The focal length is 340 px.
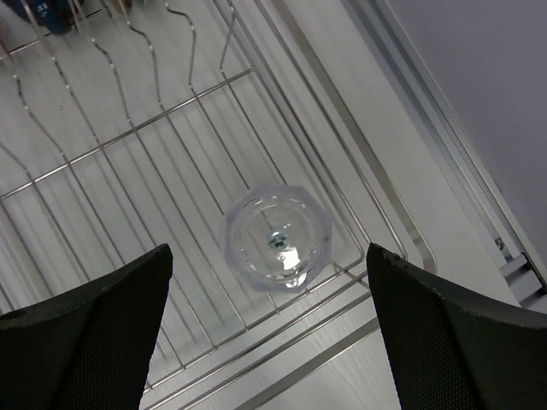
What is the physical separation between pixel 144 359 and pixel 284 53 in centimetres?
29.3

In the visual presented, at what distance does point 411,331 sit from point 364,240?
21.7cm

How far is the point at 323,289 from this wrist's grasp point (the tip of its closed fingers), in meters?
0.175

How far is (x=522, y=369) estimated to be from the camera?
56 millimetres

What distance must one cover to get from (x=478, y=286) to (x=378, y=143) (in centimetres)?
17.0

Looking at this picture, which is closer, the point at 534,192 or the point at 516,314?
the point at 516,314

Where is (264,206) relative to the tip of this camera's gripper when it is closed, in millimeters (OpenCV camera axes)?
(-2, -20, 47)

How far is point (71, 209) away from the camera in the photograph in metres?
0.295

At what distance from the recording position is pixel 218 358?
29.4 cm

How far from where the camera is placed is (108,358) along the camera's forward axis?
0.093m

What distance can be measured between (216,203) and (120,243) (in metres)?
0.092

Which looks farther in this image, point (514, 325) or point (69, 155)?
point (69, 155)

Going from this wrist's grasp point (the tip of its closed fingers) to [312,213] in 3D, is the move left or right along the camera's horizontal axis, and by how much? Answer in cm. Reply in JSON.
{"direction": "right", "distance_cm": 2.6}

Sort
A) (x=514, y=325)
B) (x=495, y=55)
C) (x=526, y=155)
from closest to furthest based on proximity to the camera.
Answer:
(x=514, y=325) → (x=495, y=55) → (x=526, y=155)

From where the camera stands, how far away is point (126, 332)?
10.4 cm

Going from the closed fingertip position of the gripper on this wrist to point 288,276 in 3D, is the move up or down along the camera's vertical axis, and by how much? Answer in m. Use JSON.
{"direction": "down", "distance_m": 0.020}

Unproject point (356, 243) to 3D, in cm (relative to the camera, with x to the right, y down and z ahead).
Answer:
(7.8, 3.4, 30.7)

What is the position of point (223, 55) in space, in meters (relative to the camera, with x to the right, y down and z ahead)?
(-0.046, -0.142, 0.316)

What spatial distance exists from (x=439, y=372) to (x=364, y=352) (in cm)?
24.4

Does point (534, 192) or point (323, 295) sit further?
point (534, 192)

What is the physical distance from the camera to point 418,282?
9.8 centimetres

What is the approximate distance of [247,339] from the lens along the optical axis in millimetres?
297

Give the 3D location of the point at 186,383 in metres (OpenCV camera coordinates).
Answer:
(-0.075, 0.156, 0.291)

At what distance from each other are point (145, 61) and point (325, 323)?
0.293m

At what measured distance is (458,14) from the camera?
30.4 centimetres

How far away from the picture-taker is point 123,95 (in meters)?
0.306

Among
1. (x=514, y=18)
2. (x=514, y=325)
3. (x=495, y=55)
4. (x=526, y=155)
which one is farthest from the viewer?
(x=526, y=155)
